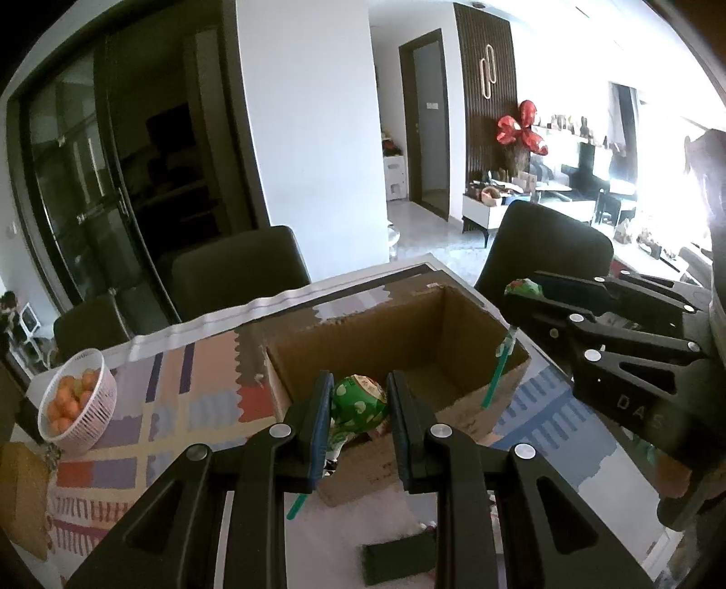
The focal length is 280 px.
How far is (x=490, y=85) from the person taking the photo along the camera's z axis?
165.9cm

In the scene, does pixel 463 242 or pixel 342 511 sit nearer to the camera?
pixel 342 511

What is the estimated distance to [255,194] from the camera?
3.759 feet

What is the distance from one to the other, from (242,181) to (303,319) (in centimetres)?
99.2

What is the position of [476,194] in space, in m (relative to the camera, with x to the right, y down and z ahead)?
(1.013, -0.986, 2.122)

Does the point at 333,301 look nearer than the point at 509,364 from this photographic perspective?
No

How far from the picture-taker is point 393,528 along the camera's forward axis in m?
0.238

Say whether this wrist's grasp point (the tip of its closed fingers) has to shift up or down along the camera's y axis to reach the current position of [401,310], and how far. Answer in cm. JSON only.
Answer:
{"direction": "up", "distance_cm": 3.2}

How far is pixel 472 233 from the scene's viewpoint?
255.0cm

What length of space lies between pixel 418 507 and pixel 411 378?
7.28 inches

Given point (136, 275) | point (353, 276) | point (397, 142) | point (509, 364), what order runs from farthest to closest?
point (397, 142) > point (136, 275) > point (353, 276) > point (509, 364)

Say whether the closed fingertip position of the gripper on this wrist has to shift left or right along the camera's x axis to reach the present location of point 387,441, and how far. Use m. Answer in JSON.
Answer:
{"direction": "right", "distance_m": 0.021}

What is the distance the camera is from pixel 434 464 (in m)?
0.068

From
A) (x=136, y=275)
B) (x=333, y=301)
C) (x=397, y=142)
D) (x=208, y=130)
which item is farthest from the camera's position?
(x=397, y=142)

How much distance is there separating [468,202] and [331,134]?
1593mm

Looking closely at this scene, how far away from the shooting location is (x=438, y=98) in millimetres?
2351

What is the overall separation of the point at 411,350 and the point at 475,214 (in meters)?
2.259

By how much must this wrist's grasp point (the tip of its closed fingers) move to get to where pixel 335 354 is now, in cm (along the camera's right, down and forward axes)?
(-2.8, 1.9, 18.9)

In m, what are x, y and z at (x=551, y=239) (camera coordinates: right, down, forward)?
(0.533, -0.190, 0.625)

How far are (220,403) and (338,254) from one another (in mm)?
1178

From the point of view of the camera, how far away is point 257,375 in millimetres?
439

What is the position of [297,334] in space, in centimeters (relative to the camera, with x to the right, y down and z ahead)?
(-6.5, 2.7, 28.7)

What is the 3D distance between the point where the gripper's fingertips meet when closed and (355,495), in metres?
0.214

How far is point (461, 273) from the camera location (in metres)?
1.987

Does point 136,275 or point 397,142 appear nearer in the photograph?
point 136,275

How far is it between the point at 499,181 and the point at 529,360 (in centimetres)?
258.4

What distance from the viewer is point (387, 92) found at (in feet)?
9.529
